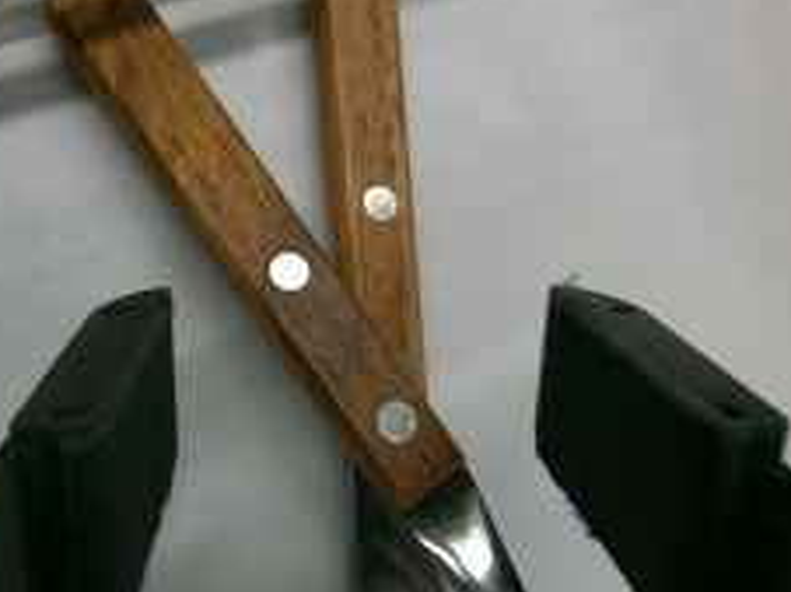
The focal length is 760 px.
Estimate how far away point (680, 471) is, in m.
0.072
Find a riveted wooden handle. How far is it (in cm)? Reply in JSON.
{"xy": [103, 19], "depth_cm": 12.2}
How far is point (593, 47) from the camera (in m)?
0.160
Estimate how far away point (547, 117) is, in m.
0.153
